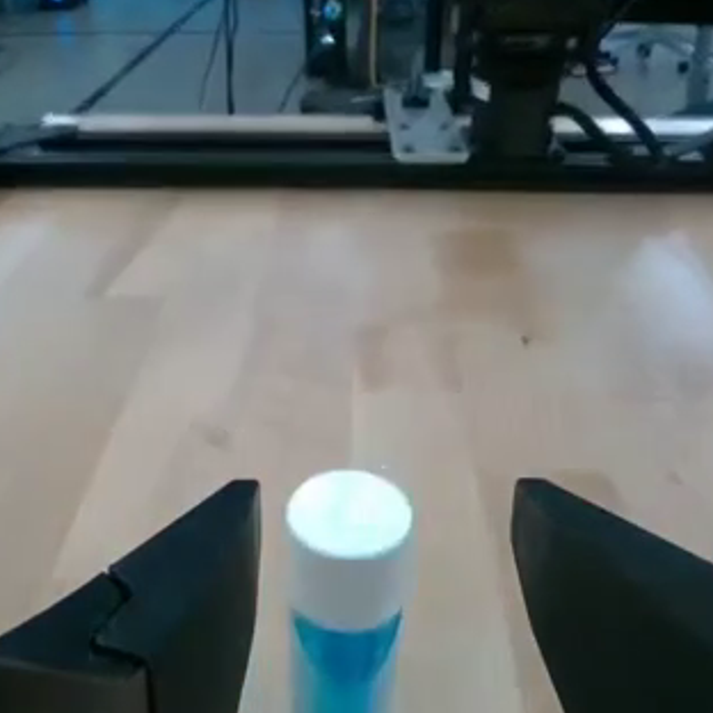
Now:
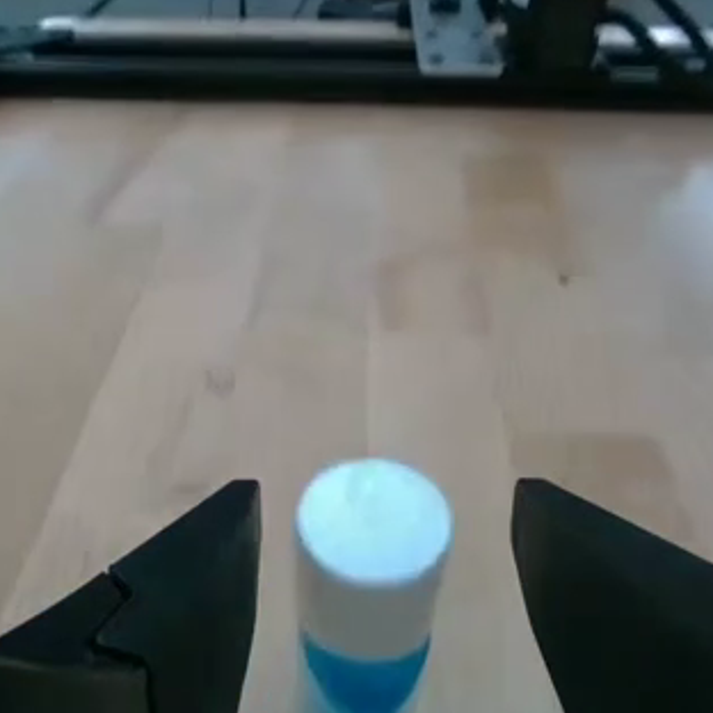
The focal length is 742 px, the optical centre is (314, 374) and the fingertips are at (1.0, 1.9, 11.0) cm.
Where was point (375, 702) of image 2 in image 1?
[354, 667]
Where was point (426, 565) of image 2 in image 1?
[393, 542]
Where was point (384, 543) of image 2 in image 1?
[362, 525]
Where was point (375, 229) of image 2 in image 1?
[357, 299]
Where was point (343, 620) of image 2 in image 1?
[325, 592]
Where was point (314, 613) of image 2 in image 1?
[299, 590]
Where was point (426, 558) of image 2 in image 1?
[393, 537]
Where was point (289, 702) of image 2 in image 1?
[283, 710]
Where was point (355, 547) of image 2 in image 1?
[336, 529]
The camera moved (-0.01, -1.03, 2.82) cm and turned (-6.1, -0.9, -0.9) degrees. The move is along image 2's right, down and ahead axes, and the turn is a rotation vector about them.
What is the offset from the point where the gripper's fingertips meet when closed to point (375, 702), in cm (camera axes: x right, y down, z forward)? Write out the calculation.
In image 1: (354, 667)
Lens distortion: small
Corrected for the turn = (354, 667) rotated by (6.1, 0.9, 0.9) degrees = (360, 580)
Shift in y = 580 - 702 = -122 px
Pixels from centre = 580 - 374 = 206 px
Depth = (focal length · move down - pixels from centre · move ahead) / shift = (742 · (-1.03) - 206 · 2.82) / (-122) = (-764.26 - 580.92) / (-122) = -1345.18 / (-122) = 11.0 cm
Right of the camera = (x - centre x) · depth / focal length = (375 - 314) · 11.0 / 742 = 0.9 cm
Down from the camera = (y - centre y) · depth / focal length = (702 - 374) · 11.0 / 742 = 4.9 cm
Offset = (right, down, depth) - fingertips = (0.9, 4.9, 11.0) - (1.0, 1.9, 11.0) = (-0.1, 3.0, 0.0) cm
Would the fingertips close on that exact spot? no
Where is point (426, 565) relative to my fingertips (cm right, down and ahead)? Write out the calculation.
In image 1: (393, 542)
Lens distortion: small
Corrected for the turn = (393, 542) rotated by (6.1, 0.9, 0.9) degrees = (401, 462)
Shift in y = 462 - 565 = -103 px
Pixels from centre = 462 - 374 = 88 px
Depth = (focal length · move down - pixels from centre · move ahead) / shift = (742 · (-1.03) - 88 · 2.82) / (-103) = (-764.26 - 248.16) / (-103) = -1012.42 / (-103) = 9.8 cm
Right of the camera = (x - centre x) · depth / focal length = (426 - 314) · 9.8 / 742 = 1.5 cm
Down from the camera = (y - centre y) · depth / focal length = (565 - 374) · 9.8 / 742 = 2.5 cm
Offset = (right, down, depth) - fingertips = (1.5, 2.5, 9.8) - (1.0, 1.9, 11.0) = (0.5, 0.6, -1.2) cm
Would the fingertips close on that exact spot? yes
